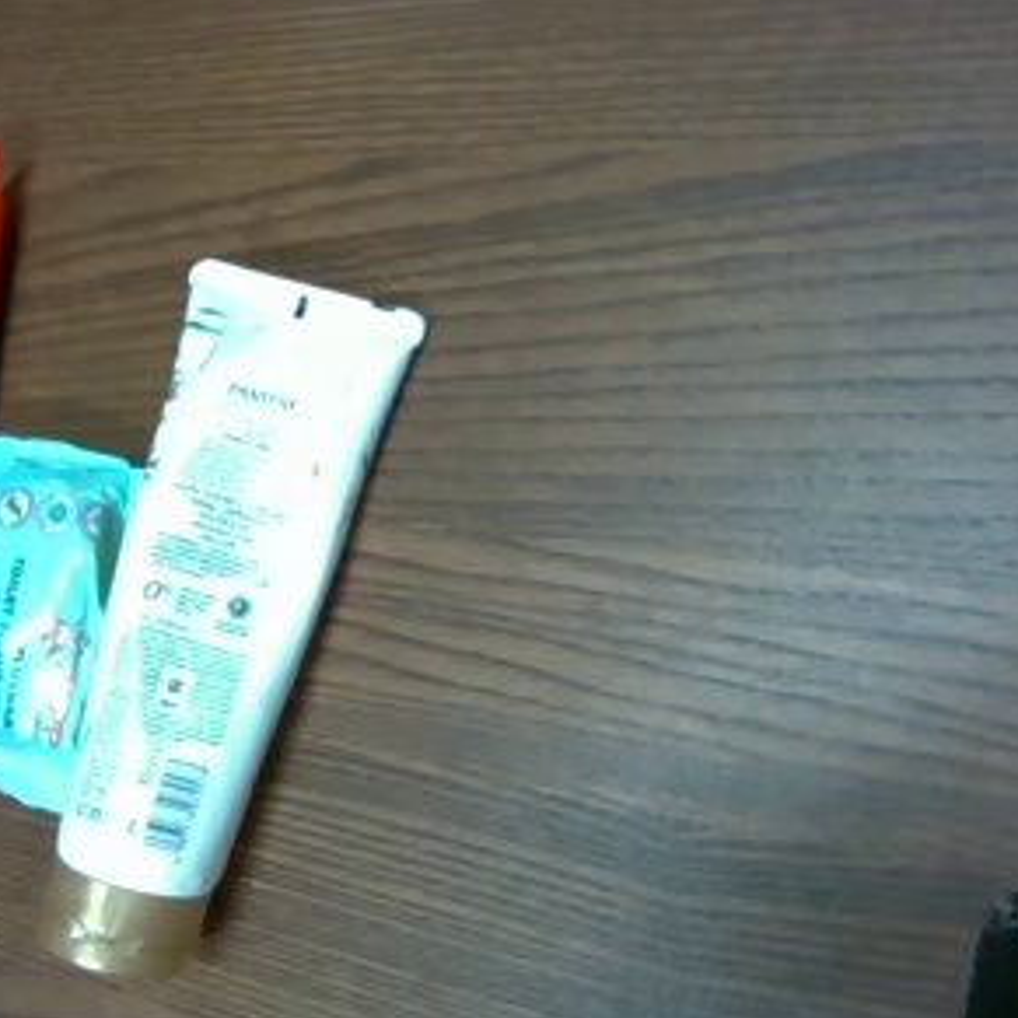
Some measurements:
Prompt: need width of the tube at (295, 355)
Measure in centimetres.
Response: 6 cm

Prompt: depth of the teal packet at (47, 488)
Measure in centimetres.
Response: 37 cm

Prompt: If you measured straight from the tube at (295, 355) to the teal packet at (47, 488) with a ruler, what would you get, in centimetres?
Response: 10 cm

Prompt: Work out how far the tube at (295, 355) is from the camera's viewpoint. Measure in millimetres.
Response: 349 mm

